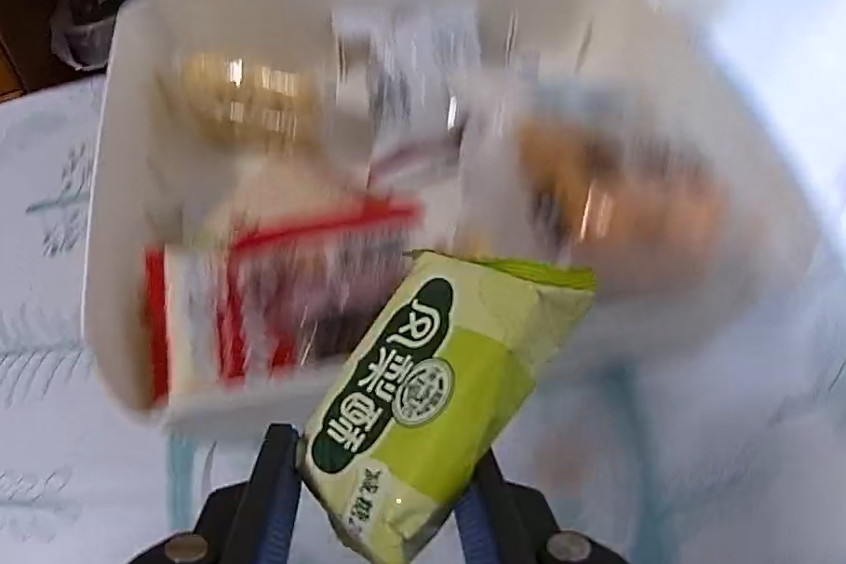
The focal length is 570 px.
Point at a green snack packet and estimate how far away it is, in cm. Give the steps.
Position in the image: (452, 354)
Edges: (345, 544), (509, 260)
Apparent size = √((509 − 345)² + (544 − 260)²) = 328 px
Real size ≈ 6.3 cm
Distance from the camera = focal length × real size / apparent size = 570 × 6.3 / 328 = 10.9 cm
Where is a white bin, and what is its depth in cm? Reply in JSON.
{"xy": [576, 17], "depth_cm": 34.1}
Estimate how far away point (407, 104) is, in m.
0.292
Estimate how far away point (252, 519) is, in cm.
8.8
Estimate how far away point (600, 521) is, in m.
0.230
